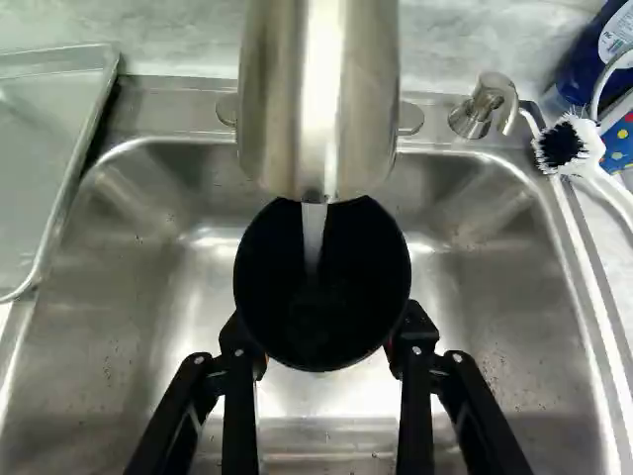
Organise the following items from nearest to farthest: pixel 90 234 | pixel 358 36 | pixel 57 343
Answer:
pixel 358 36, pixel 57 343, pixel 90 234

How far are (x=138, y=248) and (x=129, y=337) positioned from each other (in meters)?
0.117

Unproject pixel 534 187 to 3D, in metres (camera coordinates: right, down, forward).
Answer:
(0.254, -0.073, 0.288)

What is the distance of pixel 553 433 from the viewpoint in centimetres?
25.3

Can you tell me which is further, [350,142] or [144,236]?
[144,236]

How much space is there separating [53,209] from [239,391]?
25.5 cm

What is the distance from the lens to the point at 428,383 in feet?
0.353

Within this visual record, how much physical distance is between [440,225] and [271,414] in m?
0.408

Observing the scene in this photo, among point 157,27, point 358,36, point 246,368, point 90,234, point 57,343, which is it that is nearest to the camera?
point 358,36

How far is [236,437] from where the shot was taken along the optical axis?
0.285ft

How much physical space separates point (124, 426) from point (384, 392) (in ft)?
1.154

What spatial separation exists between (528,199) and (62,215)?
505 millimetres

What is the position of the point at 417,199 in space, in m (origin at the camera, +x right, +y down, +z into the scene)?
(0.143, -0.075, 0.374)

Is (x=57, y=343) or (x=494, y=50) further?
(x=494, y=50)

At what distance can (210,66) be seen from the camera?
314mm

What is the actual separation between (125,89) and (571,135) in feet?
1.777

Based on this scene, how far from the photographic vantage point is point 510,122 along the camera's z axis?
22.9cm

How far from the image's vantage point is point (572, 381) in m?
0.239

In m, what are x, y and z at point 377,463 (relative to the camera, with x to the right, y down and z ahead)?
(0.068, 0.292, 0.317)

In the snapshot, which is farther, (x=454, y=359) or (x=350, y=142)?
(x=454, y=359)

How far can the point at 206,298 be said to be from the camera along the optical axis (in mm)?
404

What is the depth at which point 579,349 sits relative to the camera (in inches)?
9.27

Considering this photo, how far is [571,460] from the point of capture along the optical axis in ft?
0.740
